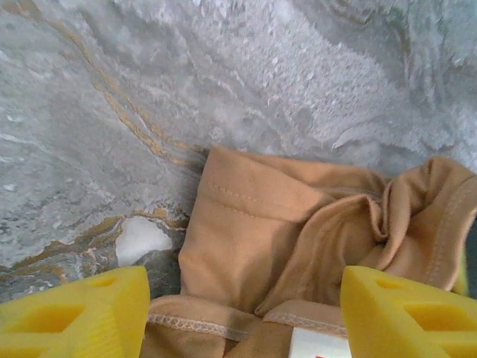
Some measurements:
Input: To guide a person at the camera from the small white label at (318, 349) to the stitched hem at (209, 326), do I say go right or left?
Output: left
Input: If this photo were rotated 180 degrees, would the small white label at (318, 349) end up left of centre?
Output: yes
